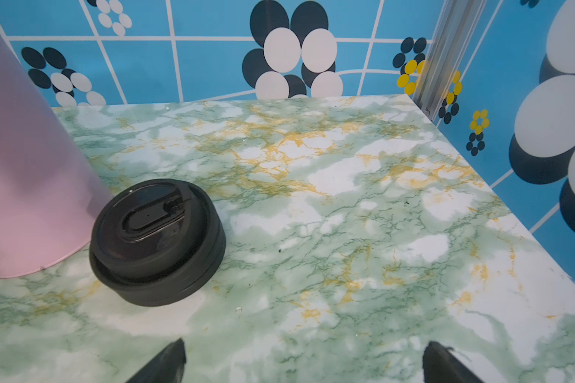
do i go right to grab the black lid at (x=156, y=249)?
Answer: No.
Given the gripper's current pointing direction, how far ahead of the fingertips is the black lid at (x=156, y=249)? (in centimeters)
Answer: 7.4 centimeters.
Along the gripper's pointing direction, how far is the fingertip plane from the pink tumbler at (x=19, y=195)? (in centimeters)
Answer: 8.5 centimeters.
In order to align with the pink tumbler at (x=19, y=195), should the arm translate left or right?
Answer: Left.
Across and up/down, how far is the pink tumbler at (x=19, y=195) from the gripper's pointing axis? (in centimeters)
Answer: Left: 18.2 centimeters, then up: 2.7 centimeters.
